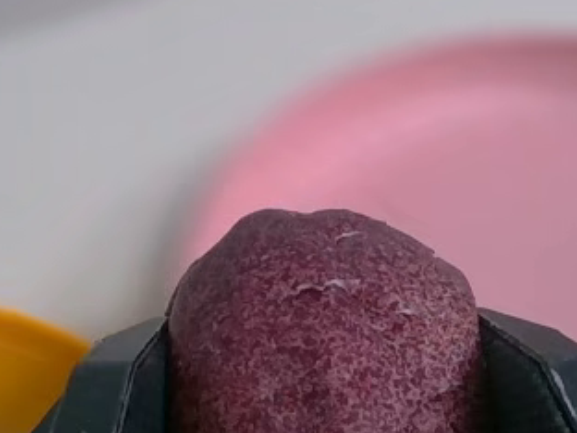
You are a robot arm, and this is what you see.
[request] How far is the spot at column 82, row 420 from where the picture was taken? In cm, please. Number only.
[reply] 7
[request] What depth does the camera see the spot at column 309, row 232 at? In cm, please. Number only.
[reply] 10
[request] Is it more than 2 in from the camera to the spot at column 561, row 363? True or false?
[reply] true
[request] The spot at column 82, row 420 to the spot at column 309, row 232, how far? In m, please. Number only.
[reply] 0.04
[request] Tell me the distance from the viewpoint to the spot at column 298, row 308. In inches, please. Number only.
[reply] 3
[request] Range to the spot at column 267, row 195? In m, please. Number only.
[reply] 0.20
